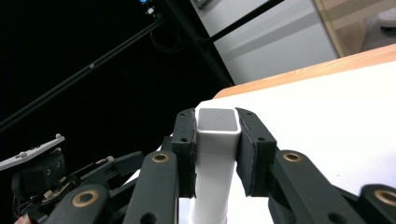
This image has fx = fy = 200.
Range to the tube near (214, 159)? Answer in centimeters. That's 9.4 centimetres.
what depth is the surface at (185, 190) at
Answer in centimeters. Roughly 7.9 centimetres from the viewpoint.
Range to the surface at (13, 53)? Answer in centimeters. The surface at (13, 53) sits about 103.6 centimetres away.
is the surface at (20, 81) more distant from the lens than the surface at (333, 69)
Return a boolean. true
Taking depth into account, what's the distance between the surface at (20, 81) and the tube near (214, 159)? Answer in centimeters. I'd say 133.6 centimetres.
